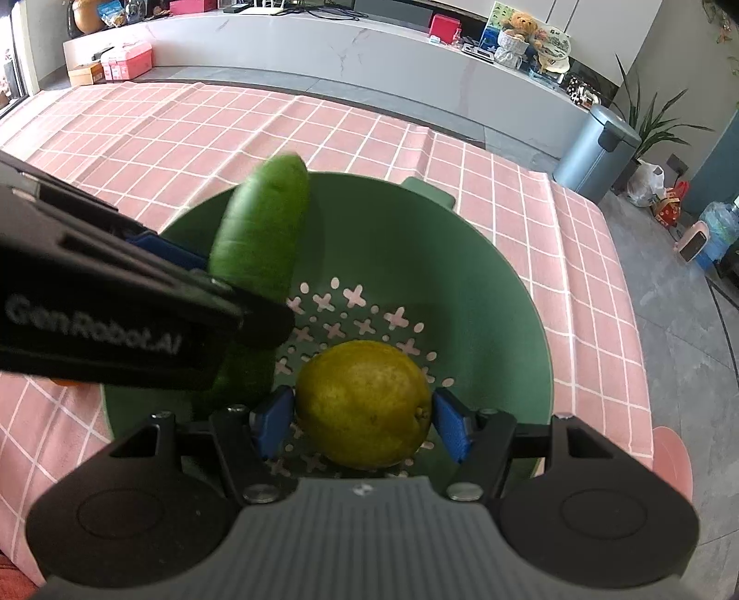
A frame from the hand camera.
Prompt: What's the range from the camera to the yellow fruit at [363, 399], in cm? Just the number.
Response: 11.8

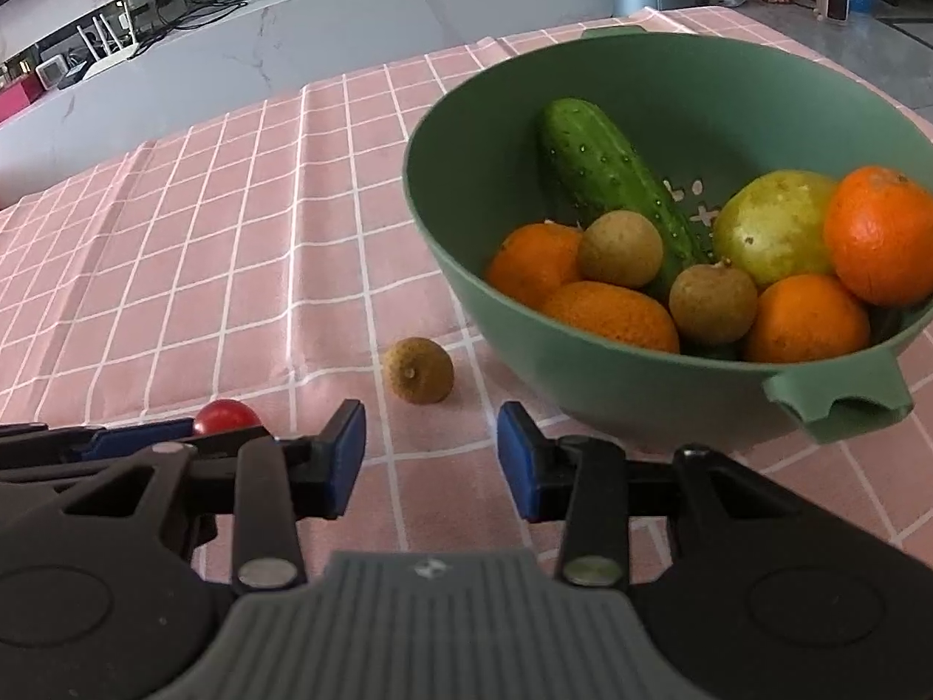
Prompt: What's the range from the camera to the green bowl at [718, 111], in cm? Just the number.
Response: 22.4

